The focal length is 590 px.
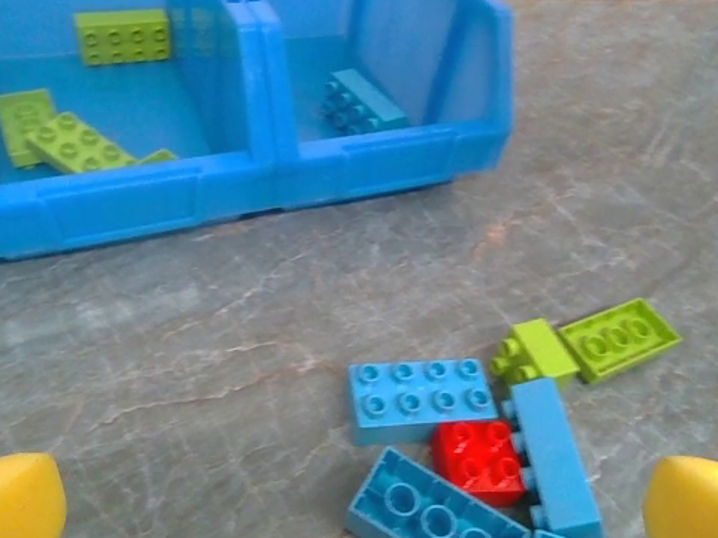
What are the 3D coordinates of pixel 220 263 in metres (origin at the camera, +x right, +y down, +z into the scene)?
(-0.077, -0.003, 0.325)

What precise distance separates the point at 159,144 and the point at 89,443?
206 mm

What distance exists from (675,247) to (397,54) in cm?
24.1

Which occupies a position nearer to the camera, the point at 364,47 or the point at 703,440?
the point at 703,440

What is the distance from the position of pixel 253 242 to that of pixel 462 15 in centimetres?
19.1

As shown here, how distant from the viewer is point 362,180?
34.0 cm

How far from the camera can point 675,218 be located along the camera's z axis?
420 millimetres

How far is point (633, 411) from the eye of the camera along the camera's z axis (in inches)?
11.90

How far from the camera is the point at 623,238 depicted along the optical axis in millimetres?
395

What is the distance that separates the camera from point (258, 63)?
28.6 cm

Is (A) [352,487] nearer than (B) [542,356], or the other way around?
(A) [352,487]

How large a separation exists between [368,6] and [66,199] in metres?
0.306

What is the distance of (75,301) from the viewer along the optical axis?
0.292m

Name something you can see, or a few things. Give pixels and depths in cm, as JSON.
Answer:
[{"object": "loose bricks", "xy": [473, 459], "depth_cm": 25.0}]

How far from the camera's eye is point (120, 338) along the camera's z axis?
0.927 feet

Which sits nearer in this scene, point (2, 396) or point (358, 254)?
point (2, 396)

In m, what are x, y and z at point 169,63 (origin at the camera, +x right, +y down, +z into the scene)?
(-0.146, -0.159, 0.447)

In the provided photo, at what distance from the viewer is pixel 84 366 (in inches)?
10.62
